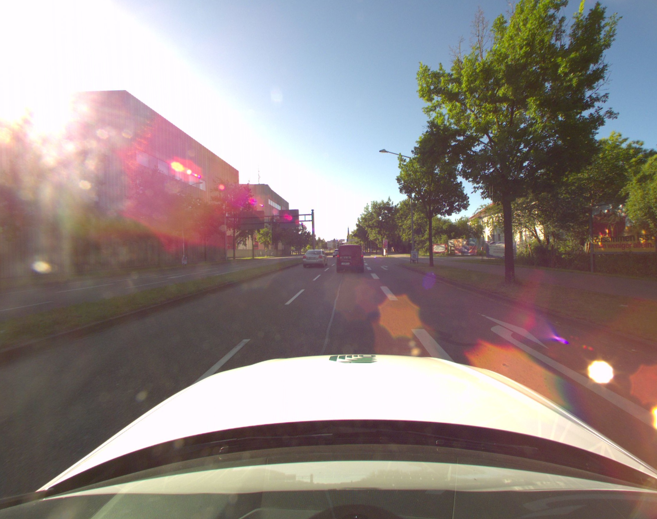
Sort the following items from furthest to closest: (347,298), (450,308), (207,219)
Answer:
1. (207,219)
2. (347,298)
3. (450,308)

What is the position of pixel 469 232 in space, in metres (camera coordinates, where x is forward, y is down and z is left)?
(48.62, -4.65, -25.19)

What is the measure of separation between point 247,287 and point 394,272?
9308 millimetres

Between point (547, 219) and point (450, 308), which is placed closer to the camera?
point (450, 308)

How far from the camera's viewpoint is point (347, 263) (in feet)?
56.6

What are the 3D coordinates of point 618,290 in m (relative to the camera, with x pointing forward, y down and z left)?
(7.69, 0.89, -8.40)

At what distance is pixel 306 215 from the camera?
47378 millimetres

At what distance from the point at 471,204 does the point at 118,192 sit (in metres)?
38.6

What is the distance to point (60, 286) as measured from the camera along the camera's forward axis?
1713 cm

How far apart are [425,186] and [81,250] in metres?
34.0

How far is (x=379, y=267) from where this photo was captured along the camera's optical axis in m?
22.4

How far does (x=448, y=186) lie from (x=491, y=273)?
6.26m

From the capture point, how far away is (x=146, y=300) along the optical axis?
7866mm

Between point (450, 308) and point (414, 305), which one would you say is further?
point (414, 305)

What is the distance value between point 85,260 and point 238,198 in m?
22.3

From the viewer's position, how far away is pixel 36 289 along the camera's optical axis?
52.6 feet

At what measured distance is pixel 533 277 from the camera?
447 inches

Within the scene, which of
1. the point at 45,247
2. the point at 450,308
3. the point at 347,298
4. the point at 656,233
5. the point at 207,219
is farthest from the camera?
the point at 207,219

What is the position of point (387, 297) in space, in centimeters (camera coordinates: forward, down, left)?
(881, 117, -185)

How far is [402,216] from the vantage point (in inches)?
2523

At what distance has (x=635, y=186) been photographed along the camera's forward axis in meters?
11.1

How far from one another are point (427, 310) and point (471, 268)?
12.0m

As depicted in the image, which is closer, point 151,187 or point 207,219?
point 151,187
